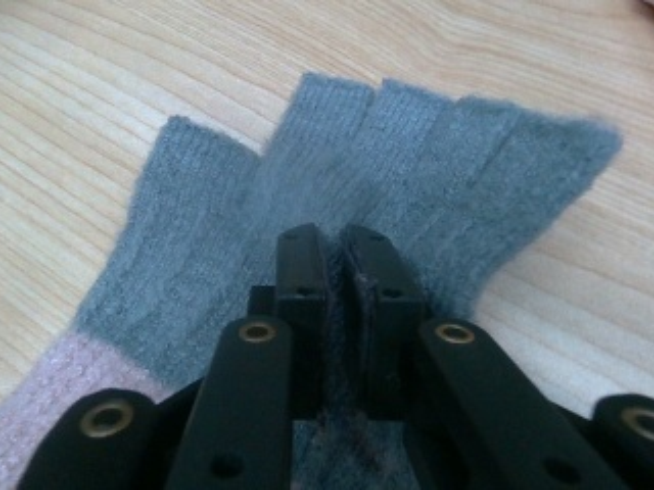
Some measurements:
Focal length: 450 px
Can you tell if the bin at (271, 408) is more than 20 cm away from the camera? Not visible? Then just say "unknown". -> unknown
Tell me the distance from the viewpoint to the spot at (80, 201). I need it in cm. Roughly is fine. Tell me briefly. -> Close to 13 cm.
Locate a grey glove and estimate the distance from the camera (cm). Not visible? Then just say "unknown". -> (385, 174), 10 cm
